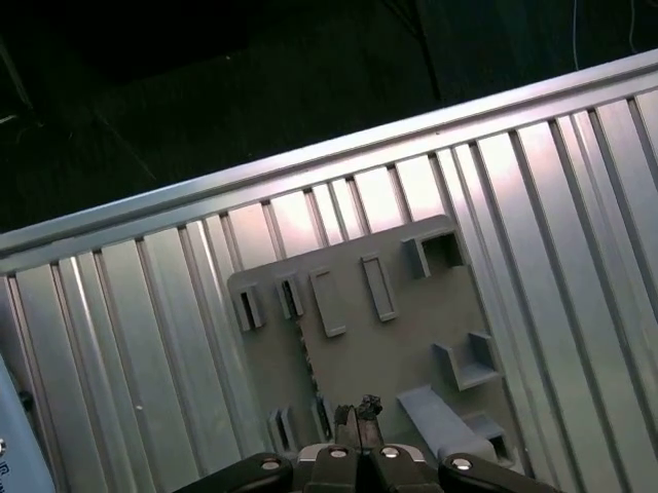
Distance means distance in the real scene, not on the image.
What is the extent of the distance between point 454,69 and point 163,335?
1.151 metres

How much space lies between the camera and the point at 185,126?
116.0 centimetres

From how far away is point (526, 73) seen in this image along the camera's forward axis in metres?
1.191

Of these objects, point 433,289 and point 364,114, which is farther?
point 364,114

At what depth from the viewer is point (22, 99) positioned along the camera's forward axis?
116.8cm

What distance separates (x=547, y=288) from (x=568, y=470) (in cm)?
16.4

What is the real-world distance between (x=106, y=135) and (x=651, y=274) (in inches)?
50.06

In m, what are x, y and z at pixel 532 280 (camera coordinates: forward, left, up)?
(0.367, -0.185, -0.026)

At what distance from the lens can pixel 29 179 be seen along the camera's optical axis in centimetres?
115.0

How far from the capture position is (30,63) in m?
1.180

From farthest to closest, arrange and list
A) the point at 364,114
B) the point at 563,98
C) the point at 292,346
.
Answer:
the point at 364,114, the point at 563,98, the point at 292,346

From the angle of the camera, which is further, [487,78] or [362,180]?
[487,78]

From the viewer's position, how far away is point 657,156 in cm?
37.5

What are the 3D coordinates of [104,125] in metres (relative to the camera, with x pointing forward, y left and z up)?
(1.160, 0.641, 0.363)

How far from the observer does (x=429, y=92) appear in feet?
3.855

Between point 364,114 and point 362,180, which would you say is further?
point 364,114

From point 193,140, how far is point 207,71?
8.20 inches

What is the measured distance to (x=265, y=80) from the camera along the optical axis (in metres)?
1.172

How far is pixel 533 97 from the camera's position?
378 mm

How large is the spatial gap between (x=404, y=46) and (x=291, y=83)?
0.350 metres

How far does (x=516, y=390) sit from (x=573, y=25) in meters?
1.308

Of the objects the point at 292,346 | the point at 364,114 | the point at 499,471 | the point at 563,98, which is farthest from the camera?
the point at 364,114

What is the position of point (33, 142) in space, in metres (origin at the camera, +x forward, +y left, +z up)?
(1.157, 0.845, 0.316)
